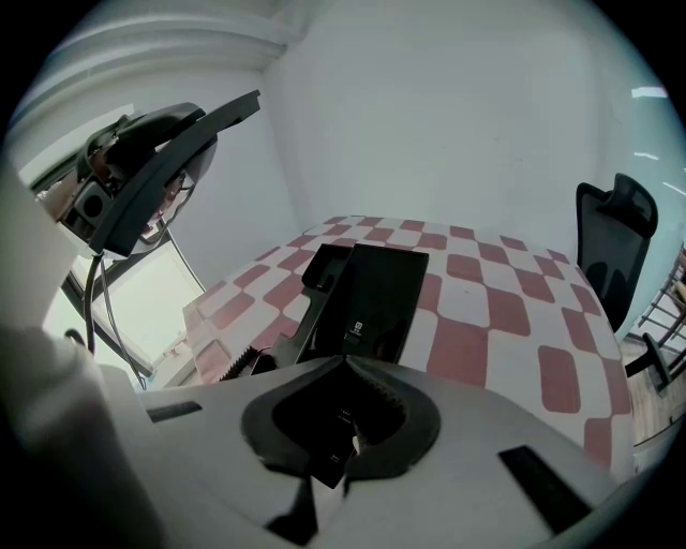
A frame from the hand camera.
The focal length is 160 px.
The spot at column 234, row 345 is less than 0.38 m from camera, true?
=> Yes
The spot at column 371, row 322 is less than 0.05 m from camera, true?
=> No
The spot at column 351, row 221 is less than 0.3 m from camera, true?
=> No
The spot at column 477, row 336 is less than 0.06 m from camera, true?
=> No
